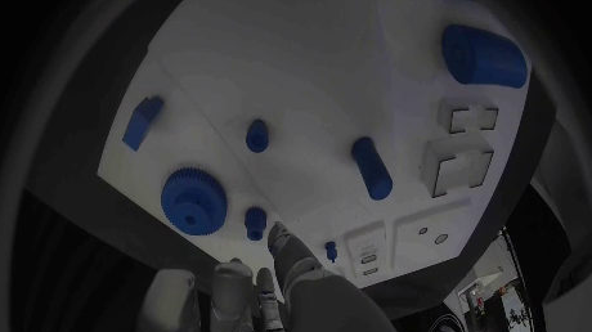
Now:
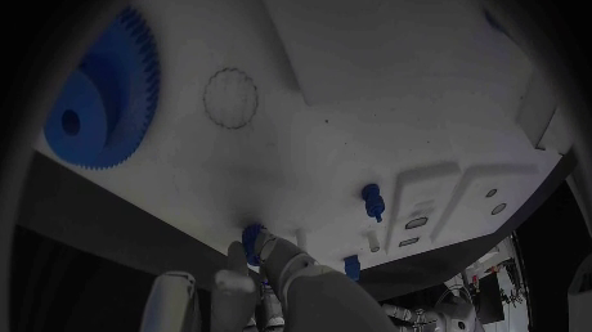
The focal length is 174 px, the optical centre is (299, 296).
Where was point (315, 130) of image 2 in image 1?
[291, 223]
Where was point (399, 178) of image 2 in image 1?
[344, 236]
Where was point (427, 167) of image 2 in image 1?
[362, 227]
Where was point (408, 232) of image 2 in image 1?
[366, 265]
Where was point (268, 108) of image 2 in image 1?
[269, 217]
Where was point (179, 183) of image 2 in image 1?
[228, 243]
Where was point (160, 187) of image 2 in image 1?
[217, 244]
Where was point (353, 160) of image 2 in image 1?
[314, 232]
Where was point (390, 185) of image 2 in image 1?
[341, 240]
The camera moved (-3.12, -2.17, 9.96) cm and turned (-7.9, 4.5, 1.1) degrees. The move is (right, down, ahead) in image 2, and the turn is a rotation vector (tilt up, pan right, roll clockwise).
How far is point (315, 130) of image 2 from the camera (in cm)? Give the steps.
Match in image 1: (291, 223)
Lens distortion: too large to triangulate
Depth: about 7.0 cm
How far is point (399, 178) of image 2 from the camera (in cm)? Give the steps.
Match in image 1: (344, 236)
Lens distortion: too large to triangulate
Depth: about 9.8 cm
